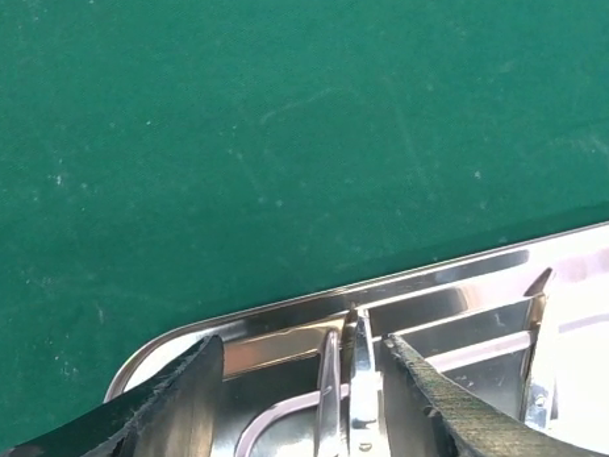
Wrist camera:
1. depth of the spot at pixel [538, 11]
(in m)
Depth: 0.20 m.
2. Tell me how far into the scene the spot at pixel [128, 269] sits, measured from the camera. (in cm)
Depth: 18 cm.
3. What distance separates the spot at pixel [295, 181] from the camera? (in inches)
That's 7 in.
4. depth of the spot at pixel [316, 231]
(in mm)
Roughly 185 mm.
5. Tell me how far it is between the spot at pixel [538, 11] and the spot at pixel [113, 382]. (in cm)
Approximately 21 cm.
